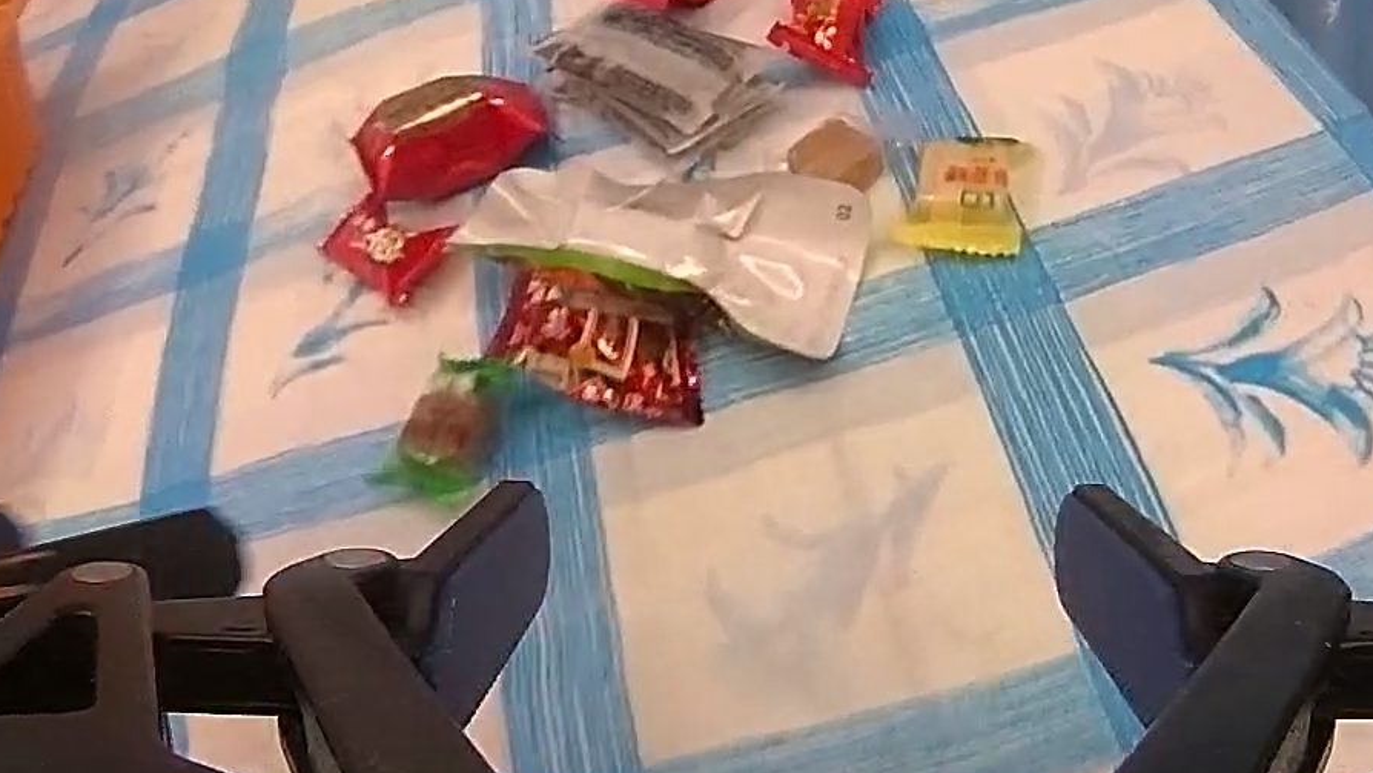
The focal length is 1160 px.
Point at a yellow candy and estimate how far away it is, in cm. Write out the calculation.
Position in the image: (966, 199)
Edge pixels: (914, 192), (1015, 200)
Span in the image = sqrt((1015 - 914)**2 + (200 - 192)**2) = 101 px
Actual span ~ 2.6 cm
Distance = focal length * actual span / span in the image = 1160 * 2.6 / 101 = 29.9 cm
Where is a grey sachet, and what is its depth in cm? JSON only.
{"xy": [651, 76], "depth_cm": 34.6}
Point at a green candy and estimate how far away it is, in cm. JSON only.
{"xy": [444, 437], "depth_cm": 27.3}
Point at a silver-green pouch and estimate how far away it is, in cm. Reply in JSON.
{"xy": [682, 252], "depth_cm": 28.9}
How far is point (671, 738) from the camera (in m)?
0.222
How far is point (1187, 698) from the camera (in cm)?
7.1
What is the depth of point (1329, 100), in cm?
30.7
